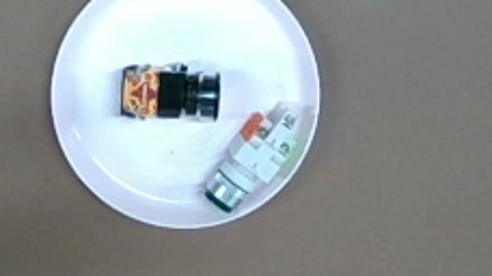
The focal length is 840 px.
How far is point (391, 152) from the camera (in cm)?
59.2
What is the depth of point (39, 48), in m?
0.59
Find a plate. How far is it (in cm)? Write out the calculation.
Location: (201, 16)
Endpoints: (50, 95), (318, 95)
Apparent size = 318 - 50 = 268 px
Real size ≈ 18.5 cm
Depth = focal length · real size / apparent size = 840 · 18.5 / 268 = 58.0 cm
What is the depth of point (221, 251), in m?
0.60
